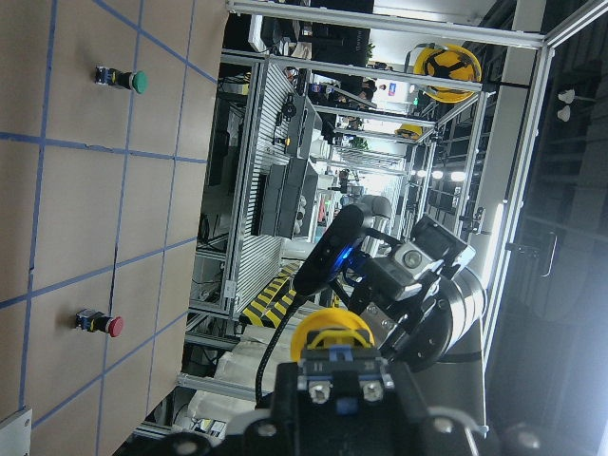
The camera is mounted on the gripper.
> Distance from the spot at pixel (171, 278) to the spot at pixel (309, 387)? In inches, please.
About 46.0 in.
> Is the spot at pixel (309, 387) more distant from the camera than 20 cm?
No
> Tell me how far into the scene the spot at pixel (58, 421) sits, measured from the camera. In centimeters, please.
Approximately 81.6 cm.
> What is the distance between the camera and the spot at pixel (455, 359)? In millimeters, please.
Depth: 400 mm.
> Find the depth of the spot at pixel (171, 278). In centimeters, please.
123.4 cm.
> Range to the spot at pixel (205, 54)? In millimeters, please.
Somewhere near 1196 mm.
